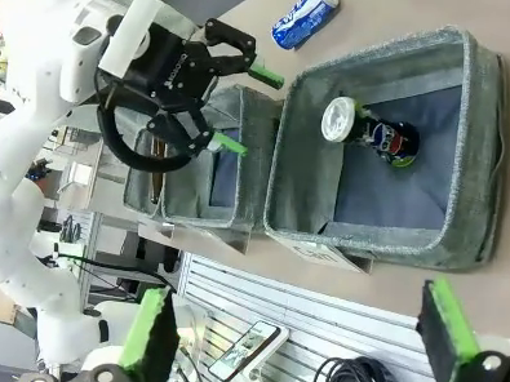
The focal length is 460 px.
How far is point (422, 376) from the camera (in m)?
0.59
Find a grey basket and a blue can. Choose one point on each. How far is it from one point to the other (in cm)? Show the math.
Grey basket: at (428, 62), depth ≈ 50.4 cm
Blue can: at (316, 7), depth ≈ 71.8 cm
Gap across the image ≈ 17.7 cm
Depth gap = 71.8 - 50.4 = 21.4 cm
Total distance = sqrt(gap across the image^2 + depth gap^2) = sqrt(17.7^2 + 21.4^2) = 27.8 cm
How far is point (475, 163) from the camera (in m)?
0.39
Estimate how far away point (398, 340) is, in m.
0.64
